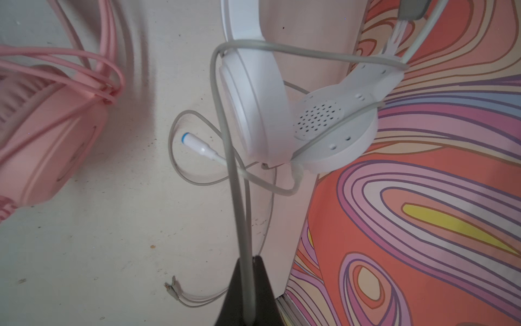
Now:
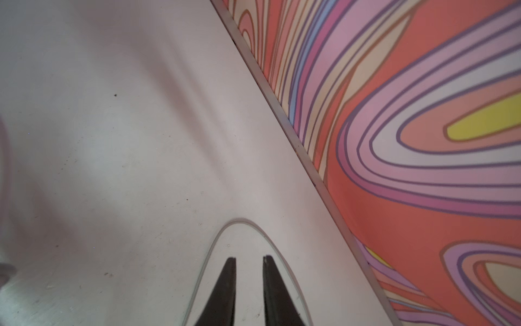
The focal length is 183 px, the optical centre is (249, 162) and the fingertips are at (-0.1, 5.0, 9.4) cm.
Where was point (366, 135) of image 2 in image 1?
[369, 177]
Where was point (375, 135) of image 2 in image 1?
[373, 180]
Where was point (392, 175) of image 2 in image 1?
[360, 204]
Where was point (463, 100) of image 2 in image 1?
[426, 199]
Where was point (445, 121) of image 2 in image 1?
[409, 201]
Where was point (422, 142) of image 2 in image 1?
[389, 201]
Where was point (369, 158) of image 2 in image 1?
[358, 188]
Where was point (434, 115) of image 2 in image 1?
[407, 195]
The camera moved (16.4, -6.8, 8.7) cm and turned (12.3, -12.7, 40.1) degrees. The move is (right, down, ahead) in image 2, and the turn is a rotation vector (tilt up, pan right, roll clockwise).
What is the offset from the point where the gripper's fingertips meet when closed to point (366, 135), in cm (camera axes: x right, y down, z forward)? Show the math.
Match in image 1: (369, 177)
Lens distortion: small
Without the rotation = (369, 177) rotated by (-12.3, 12.7, -40.1) degrees = (424, 108)
Shift in x = 424 − 366 = 58 px
Pixels from centre = 424 − 249 = 175 px
Depth = (focal length × move right − pixels from centre × move ahead) / shift = (183 × 16.4 − 175 × 8.7) / 58 = (3001.2 − 1522.5) / 58 = 1478.7 / 58 = 25.5 cm
Right of the camera ≈ 16.4 cm
Down from the camera ≈ -3.5 cm
From the fingertips = (right, down, depth) − fingertips = (16.4, -3.5, 25.5) − (-0.1, 5.0, 9.4) = (16.5, -8.5, 16.1) cm
Between the fingers? no
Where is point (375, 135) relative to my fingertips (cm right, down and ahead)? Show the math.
Match in image 1: (373, 180)
Lens distortion: small
Without the rotation = (373, 180) rotated by (-12.3, 12.7, -40.1) degrees = (431, 107)
Shift in x = 431 − 375 = 56 px
Pixels from centre = 431 − 249 = 182 px
Depth = (focal length × move right − pixels from centre × move ahead) / shift = (183 × 16.4 − 182 × 8.7) / 56 = (3001.2 − 1583.4) / 56 = 1417.8 / 56 = 25.3 cm
Right of the camera ≈ 17.4 cm
Down from the camera ≈ -3.5 cm
From the fingertips = (right, down, depth) − fingertips = (17.4, -3.5, 25.3) − (-0.1, 5.0, 9.4) = (17.5, -8.5, 15.9) cm
Between the fingers? no
